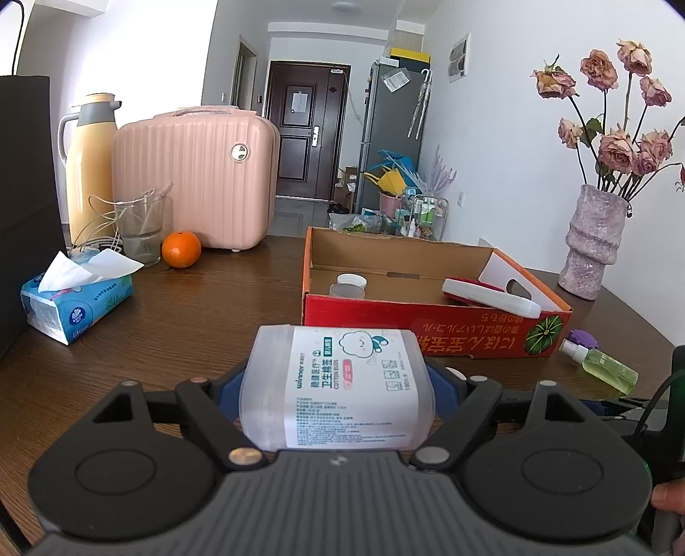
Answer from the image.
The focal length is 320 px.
Prompt: the depth at the spot at pixel (163, 65)?
[A] 3.79 m [B] 1.99 m
Response: [B] 1.99 m

Prompt: What's the depth to the spot at pixel (425, 107)?
[A] 25.67 m [B] 12.05 m [C] 2.66 m [D] 5.66 m
Response: [C] 2.66 m

Prompt: What's farther from the viewpoint: the spot at pixel (178, 244) or the spot at pixel (140, 76)?
[A] the spot at pixel (178, 244) [B] the spot at pixel (140, 76)
Response: [B] the spot at pixel (140, 76)

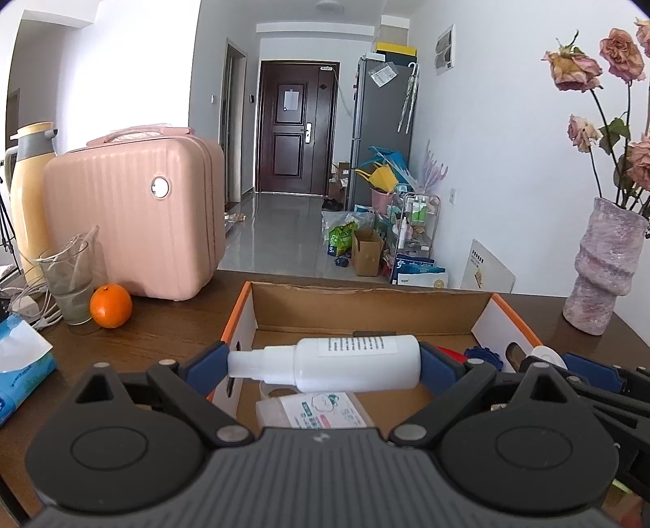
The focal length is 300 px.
Prompt: the depth at the spot at pixel (551, 255)?
[A] 1.16 m [B] 0.80 m
Response: [B] 0.80 m

Prompt: What's the depth to the spot at pixel (416, 154)?
[A] 2.47 m [B] 1.15 m [C] 0.53 m [D] 5.32 m
Response: [A] 2.47 m

Prompt: What's farther from the viewpoint: the spot at pixel (190, 58) or the spot at pixel (476, 212)?
[A] the spot at pixel (476, 212) [B] the spot at pixel (190, 58)
Response: [B] the spot at pixel (190, 58)

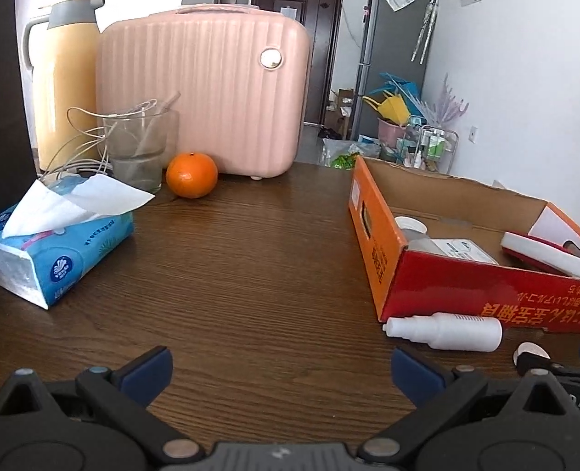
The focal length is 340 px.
Prompt: the depth at the spot at pixel (148, 346)?
[A] 0.33 m [B] 0.21 m [C] 0.14 m [D] 0.50 m
Response: [B] 0.21 m

Prompt: What's the depth to the spot at pixel (79, 405)?
[A] 0.04 m [B] 0.07 m [C] 0.02 m
Response: [B] 0.07 m

Prompt: What's farther from the viewpoint: the spot at pixel (138, 273) or the spot at pixel (520, 199)?
[A] the spot at pixel (520, 199) [B] the spot at pixel (138, 273)
Response: [A] the spot at pixel (520, 199)

